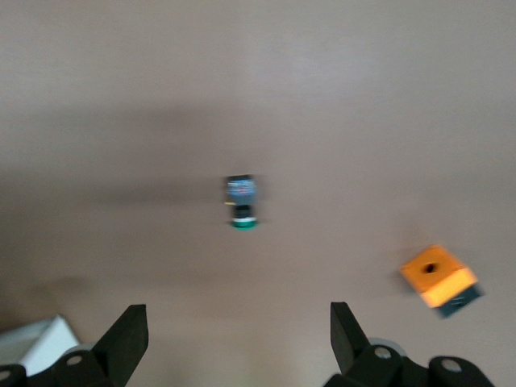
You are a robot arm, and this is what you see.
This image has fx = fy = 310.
Q: Give me the width of the orange block near (438,276), please.
A: ~0.079 metres
